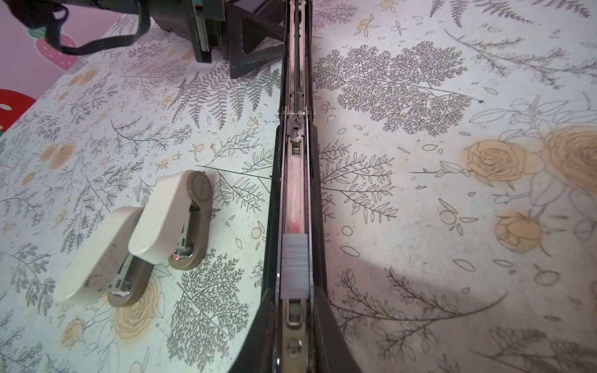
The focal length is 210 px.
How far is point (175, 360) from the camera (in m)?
0.127
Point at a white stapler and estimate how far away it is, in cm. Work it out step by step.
Position in the image: (171, 232)
Endpoints: (159, 262), (202, 172)
Size in the image = sqrt((202 - 159)^2 + (262 - 172)^2) = 100 px
Real size ≈ 6.5 cm
Depth = focal length * real size / size in the image = 210 * 6.5 / 100 = 13.7 cm
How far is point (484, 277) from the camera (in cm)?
10.1
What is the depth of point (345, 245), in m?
0.126
